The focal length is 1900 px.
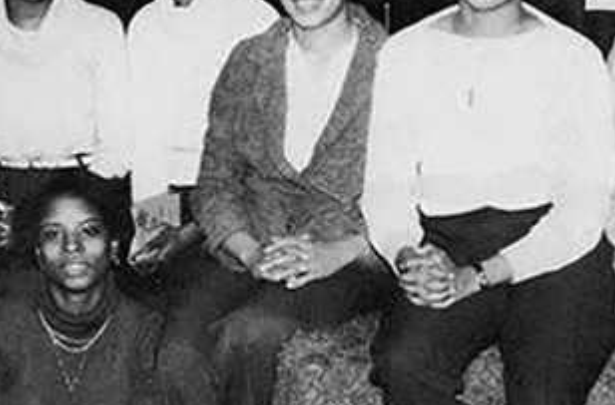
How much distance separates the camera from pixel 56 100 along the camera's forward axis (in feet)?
15.7

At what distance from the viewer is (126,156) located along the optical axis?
4.78 metres

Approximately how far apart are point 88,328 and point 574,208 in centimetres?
103

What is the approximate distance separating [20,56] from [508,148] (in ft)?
4.66

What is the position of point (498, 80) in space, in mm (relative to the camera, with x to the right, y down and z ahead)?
(394, -253, 3980)

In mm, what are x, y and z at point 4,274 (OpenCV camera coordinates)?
(-668, 160, 4180)

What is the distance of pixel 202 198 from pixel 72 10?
0.79 metres

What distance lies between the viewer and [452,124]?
4.01m

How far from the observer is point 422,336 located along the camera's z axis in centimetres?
386

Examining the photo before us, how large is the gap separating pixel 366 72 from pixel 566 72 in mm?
477

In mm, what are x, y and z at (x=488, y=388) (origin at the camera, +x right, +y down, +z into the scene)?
(374, 385, 4010)

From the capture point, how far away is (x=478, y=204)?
400 cm

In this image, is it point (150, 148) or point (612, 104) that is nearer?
point (612, 104)

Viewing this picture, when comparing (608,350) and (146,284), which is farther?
(146,284)

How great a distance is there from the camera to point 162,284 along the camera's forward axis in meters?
4.53

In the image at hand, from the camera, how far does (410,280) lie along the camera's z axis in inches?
155

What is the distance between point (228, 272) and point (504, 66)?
2.52 feet

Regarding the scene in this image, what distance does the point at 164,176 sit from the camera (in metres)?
4.73

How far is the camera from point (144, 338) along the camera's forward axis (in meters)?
4.00

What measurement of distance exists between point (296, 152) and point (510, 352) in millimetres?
701
